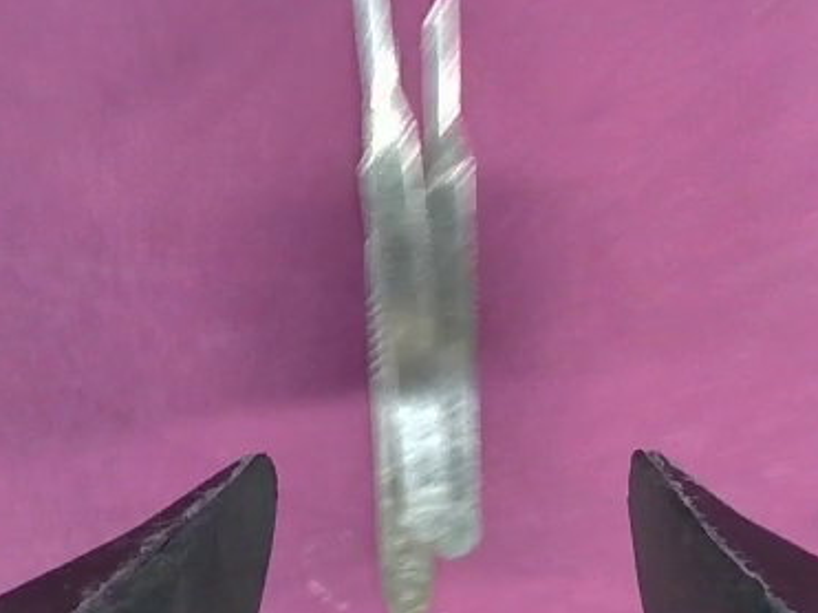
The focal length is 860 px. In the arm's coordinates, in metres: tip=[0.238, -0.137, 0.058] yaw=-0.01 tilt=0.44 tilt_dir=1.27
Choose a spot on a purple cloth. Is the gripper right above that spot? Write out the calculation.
Purple cloth: pixel (73, 104)
Spot straight below the gripper: (436, 360)
Error right in the picture: about -0.064 m
Error up in the picture: about 0.054 m
Picture right, in the arm's axes = (cos(yaw), sin(yaw)) = (cos(-0.01), sin(-0.01)) = (1.000, -0.010)
Picture up, in the arm's axes = (-sin(yaw), cos(yaw)) = (0.010, 1.000)
Move = error right * picture right + error up * picture up = -0.064 * (1.000, -0.010) + 0.054 * (0.010, 1.000) = (-0.063, 0.055) m
Goal = tip + move = (0.238, -0.137) + (-0.063, 0.055) = (0.175, -0.082) m
Distance to move = sqrt((-0.063)^2 + 0.055^2) = 0.084 m
Lined up (within 0.02 m)? 0.084 >= 0.02, so no
